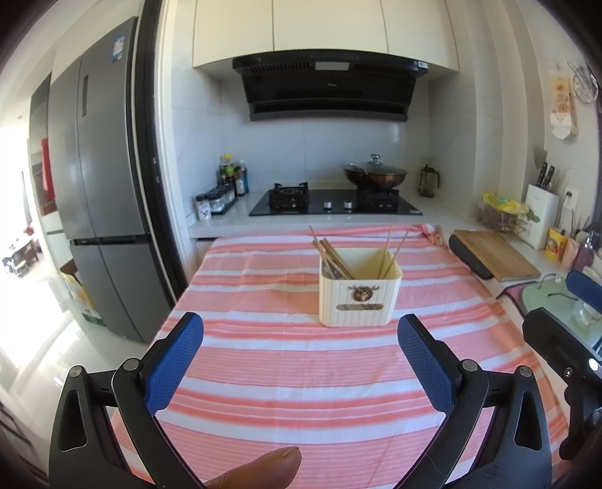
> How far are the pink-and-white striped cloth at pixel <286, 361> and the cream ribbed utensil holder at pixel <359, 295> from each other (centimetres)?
around 18.5 cm
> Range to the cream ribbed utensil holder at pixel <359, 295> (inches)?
around 16.6 in
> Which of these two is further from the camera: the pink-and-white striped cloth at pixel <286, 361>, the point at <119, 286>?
the point at <119, 286>
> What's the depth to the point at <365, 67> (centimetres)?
around 80.1 cm
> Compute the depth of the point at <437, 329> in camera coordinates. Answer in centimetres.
around 42.4 cm
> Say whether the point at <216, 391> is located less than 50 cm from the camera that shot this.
yes
